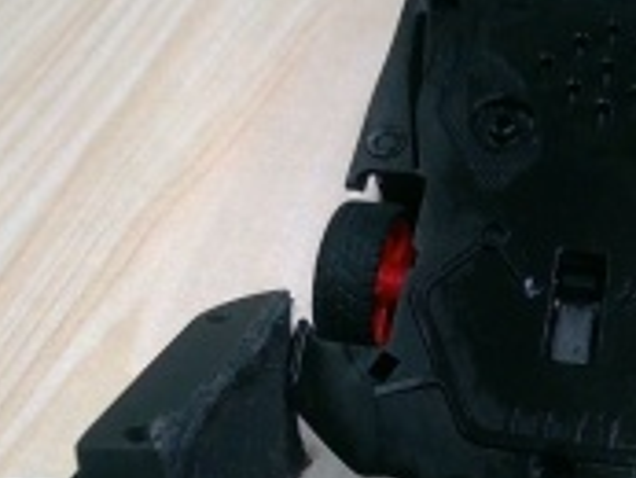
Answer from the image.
What's the depth to the spot at x=38, y=380 in centimetres? Roughly is fine.
Answer:
15
Next: depth of the spot at x=53, y=185 minus depth of the spot at x=490, y=266. (Unit: centimetres) Roughly is fine.
Answer:
9
Any idea how far the car seen at x=612, y=218 is from the spot at x=38, y=380 in centimetres? Roughly is fine.
Answer:
11
